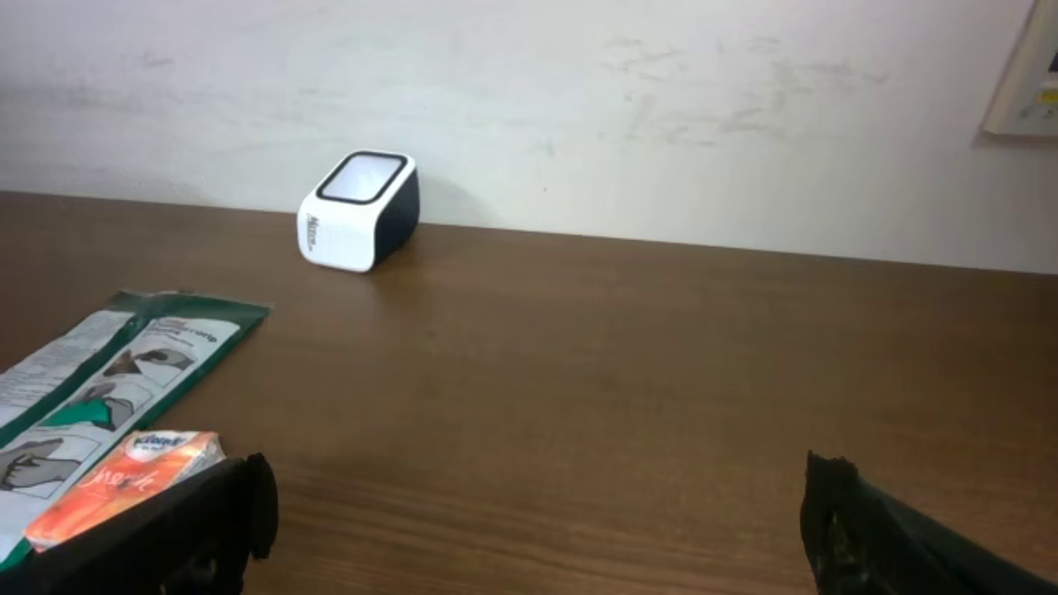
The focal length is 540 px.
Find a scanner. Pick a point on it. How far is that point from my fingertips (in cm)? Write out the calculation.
Where the fingertips would meet: at (523, 492), depth ≈ 9.5 cm
Scanner: at (357, 210), depth ≈ 51.8 cm
Ahead = object depth - fingertip depth = 51.8 - 9.5 = 42.3 cm
Right of the fingertips ≈ -16.0 cm
Down from the fingertips ≈ -11.7 cm
Distance = sqrt(ahead^2 + right^2 + down^2) = sqrt(42.3^2 + (-16.0)^2 + (-11.7)^2) = 46.7 cm
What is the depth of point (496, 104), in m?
0.578
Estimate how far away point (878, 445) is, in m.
0.342
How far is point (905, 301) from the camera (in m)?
0.509
